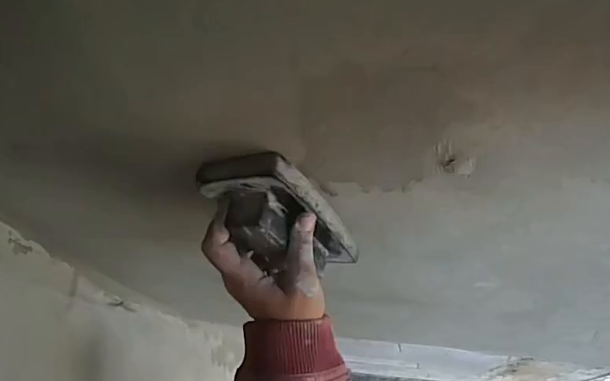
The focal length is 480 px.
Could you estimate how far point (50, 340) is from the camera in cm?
66.9

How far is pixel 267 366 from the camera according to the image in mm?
360

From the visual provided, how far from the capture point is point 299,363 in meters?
0.36

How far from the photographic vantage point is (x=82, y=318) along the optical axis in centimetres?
74.4

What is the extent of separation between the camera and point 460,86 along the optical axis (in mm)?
236

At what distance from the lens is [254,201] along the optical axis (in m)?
0.36
